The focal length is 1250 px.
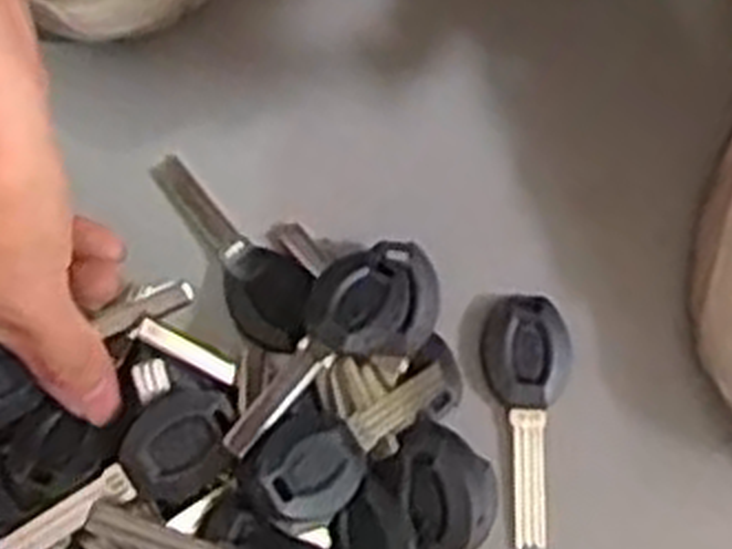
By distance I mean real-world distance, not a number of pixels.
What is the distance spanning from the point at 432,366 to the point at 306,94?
0.099 m

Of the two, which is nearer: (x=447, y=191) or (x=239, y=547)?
(x=239, y=547)

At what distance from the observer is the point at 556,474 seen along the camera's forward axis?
37.5cm

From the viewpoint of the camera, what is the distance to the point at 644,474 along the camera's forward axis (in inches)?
14.91

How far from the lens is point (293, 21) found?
411 mm

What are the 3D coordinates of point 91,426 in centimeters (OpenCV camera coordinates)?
(-7.6, 4.2, 34.5)

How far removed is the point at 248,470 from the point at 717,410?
0.472 ft

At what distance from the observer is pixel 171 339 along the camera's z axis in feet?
1.172

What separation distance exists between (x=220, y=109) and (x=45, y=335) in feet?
0.373

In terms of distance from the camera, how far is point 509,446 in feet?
1.234

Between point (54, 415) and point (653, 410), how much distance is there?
0.580ft

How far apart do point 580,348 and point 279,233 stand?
0.321 feet

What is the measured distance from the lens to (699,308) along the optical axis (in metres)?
0.382

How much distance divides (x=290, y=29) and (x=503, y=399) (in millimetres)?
138

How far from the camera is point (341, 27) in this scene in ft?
1.350

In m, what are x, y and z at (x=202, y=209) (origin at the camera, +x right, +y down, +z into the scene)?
(-0.052, -0.021, 0.393)

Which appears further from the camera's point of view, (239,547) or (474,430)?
(474,430)

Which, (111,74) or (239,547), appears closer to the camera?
(239,547)

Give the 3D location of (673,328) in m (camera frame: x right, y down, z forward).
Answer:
(0.093, 0.016, 0.390)

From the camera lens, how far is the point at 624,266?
0.395m

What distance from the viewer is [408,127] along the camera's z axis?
403 mm
